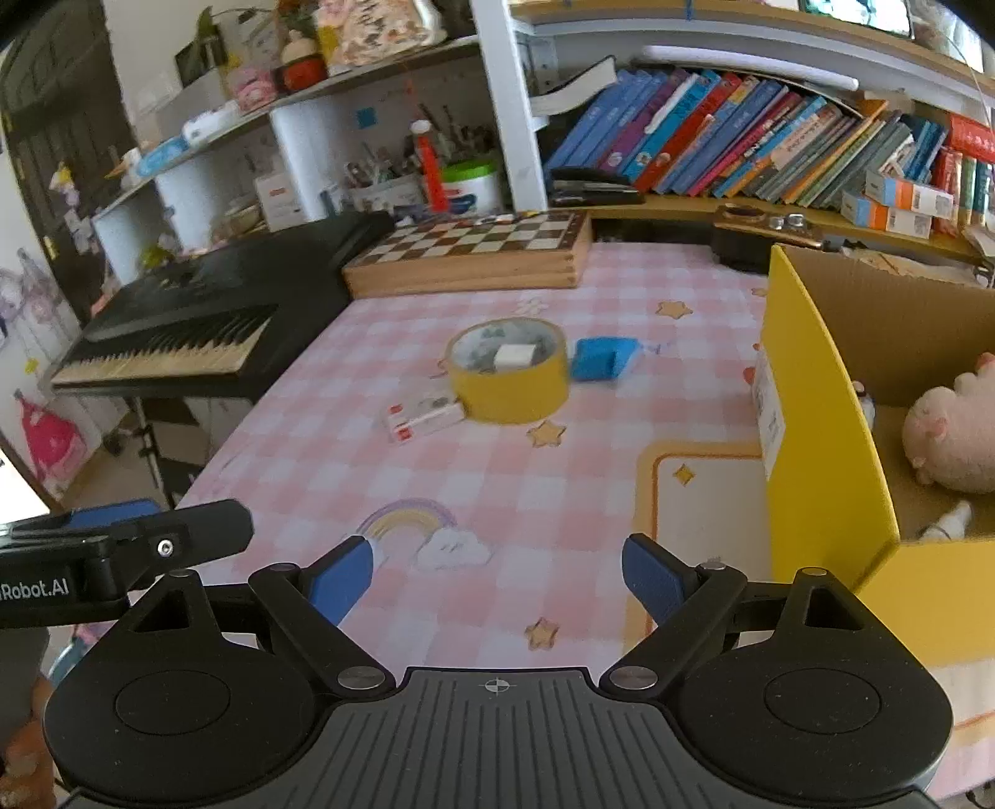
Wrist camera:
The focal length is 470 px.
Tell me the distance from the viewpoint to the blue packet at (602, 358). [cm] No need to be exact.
Maybe 34 cm.
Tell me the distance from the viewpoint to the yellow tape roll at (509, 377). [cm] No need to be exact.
Maybe 31 cm.
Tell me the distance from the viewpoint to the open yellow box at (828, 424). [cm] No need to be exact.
Maybe 15 cm.
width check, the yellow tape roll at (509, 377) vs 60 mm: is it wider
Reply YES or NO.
YES
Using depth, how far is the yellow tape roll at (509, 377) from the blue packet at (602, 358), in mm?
Approximately 78 mm.
